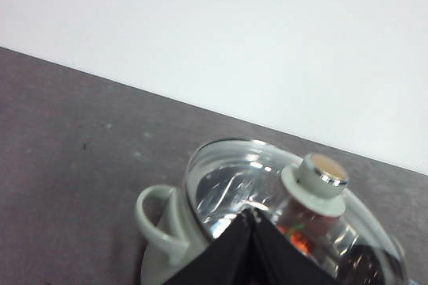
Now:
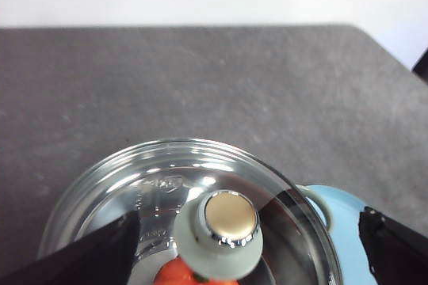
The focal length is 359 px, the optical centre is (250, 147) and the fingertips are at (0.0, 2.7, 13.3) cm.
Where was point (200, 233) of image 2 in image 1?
[304, 171]
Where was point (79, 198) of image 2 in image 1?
[211, 156]
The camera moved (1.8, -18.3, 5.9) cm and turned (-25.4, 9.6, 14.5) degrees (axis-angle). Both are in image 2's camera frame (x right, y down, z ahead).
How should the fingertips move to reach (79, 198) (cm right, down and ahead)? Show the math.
In image 1: (211, 156)
Lens distortion: small
With the camera's turn undone = (211, 156) rotated by (25.4, -9.6, -14.5) degrees = (124, 6)
Disparity in y = 6 - 198 = -192 px
Pixels from centre = 6 - 147 = -141 px
Depth = (focal length * move down - pixels from centre * move ahead) / disparity = (359 * (-18.3) - (-141) * 5.9) / (-192) = (-6569.7 - (-831.9)) / (-192) = -5737.8 / (-192) = 29.9 cm
Right of the camera = (x - centre x) * depth / focal length = (79 - 250) * 29.9 / 359 = -14.2 cm
Down from the camera = (y - centre y) * depth / focal length = (198 - 147) * 29.9 / 359 = 4.2 cm
Offset = (right, down, depth) - fingertips = (-14.2, 4.2, 29.9) - (0.0, 2.7, 13.3) = (-14.2, 1.5, 16.6) cm
Between the fingers? no
